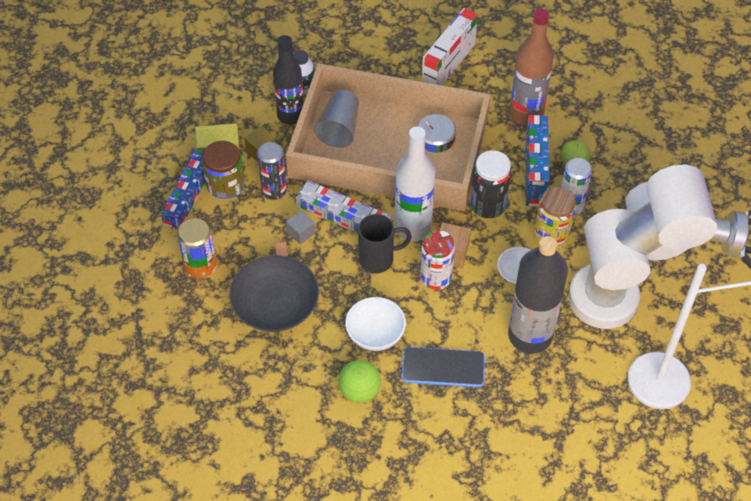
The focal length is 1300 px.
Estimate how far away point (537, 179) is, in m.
2.635
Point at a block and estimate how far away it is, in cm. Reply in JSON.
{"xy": [300, 227], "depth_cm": 262.4}
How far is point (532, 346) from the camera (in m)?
2.487
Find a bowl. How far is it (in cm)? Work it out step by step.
Position in the image: (375, 323)
Edge pixels: (346, 324), (404, 324)
Size in the image = 404 - 346 = 58 px
Real size ≈ 11.3 cm
Depth = focal length * real size / size in the image = 1300 * 11.3 / 58 = 253.3 cm
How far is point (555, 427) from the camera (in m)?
2.423
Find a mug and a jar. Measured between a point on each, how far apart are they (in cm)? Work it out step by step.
Mug: pixel (379, 243), depth ≈ 252.3 cm
Jar: pixel (555, 216), depth ≈ 254.4 cm
Difference across the image ≈ 34.9 cm
Depth difference = 254.4 - 252.3 = 2.1 cm
Total distance = sqrt(difference across the image^2 + depth difference^2) = sqrt(34.9^2 + 2.1^2) = 35.0 cm
